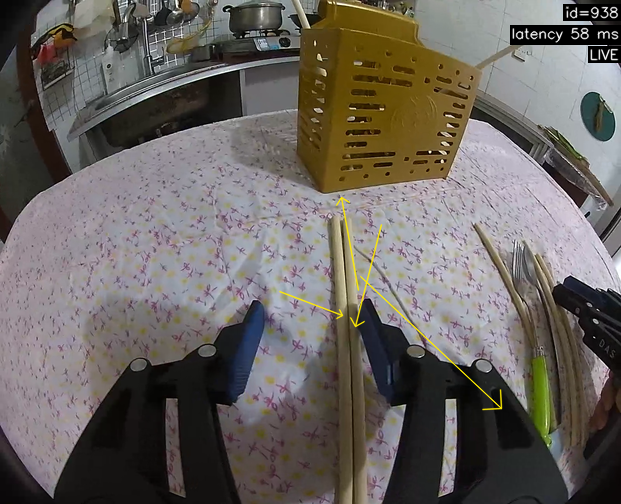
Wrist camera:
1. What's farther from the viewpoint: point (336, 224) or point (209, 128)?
Depth comparison of point (336, 224) and point (209, 128): the farther is point (209, 128).
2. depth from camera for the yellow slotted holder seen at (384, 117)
The yellow slotted holder seen at (384, 117) lies at roughly 5.9 in from the camera.
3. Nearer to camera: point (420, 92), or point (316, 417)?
Of point (420, 92) and point (316, 417), the lower depth value goes to point (316, 417).
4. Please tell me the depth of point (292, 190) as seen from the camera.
Seen from the camera, point (292, 190) lies at a depth of 7.4 in.
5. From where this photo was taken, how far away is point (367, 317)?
The scene depth at point (367, 317) is 4.1 in.
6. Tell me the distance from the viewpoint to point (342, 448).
The scene depth at point (342, 448) is 3.2 in.
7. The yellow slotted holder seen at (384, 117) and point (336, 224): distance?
As the crow flies, the yellow slotted holder seen at (384, 117) to point (336, 224) is 3.5 in.
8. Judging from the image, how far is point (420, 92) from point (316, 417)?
The real-world distance between point (420, 92) and point (316, 417) is approximately 8.6 in.
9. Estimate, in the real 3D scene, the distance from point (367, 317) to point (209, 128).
The vector from point (367, 317) to point (209, 128) has a length of 11.3 in.
